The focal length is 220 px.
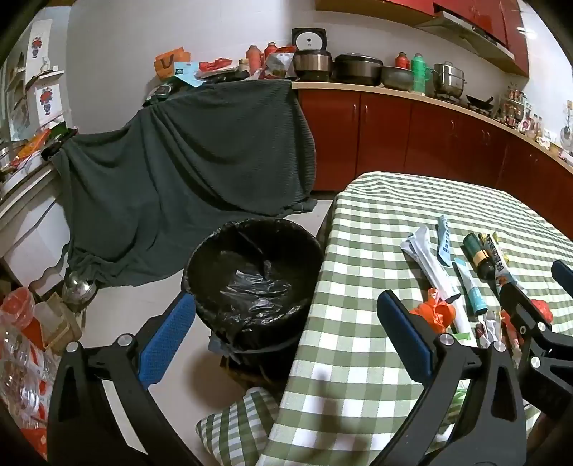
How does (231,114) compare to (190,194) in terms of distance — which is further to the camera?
(190,194)

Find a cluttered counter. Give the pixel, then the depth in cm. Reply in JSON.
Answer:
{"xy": [411, 95], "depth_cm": 98.3}

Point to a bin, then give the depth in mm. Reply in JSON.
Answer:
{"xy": [250, 283], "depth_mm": 412}

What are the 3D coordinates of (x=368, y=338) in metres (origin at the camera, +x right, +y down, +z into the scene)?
(0.070, 0.091, 0.164)

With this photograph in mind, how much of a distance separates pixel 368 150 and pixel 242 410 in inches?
54.17

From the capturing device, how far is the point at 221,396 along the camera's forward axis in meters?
0.57

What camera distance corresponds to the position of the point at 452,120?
3.379ft

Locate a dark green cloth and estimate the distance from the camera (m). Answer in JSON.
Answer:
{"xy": [186, 157], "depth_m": 1.211}

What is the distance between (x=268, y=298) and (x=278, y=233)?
121mm

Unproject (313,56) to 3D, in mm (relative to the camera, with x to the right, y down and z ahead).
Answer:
(159, -1046, 1013)

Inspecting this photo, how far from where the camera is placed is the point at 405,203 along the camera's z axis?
0.34m

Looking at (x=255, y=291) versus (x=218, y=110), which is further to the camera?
(x=218, y=110)

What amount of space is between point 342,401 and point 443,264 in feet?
0.65

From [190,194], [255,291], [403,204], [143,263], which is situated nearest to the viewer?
[403,204]

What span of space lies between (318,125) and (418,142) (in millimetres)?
669

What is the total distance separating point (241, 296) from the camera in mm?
379

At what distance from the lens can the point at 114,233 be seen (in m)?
1.02

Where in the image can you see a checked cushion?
(240, 426)

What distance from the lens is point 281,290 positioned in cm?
39.5

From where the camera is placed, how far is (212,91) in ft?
3.41

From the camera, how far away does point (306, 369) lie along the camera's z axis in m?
0.15
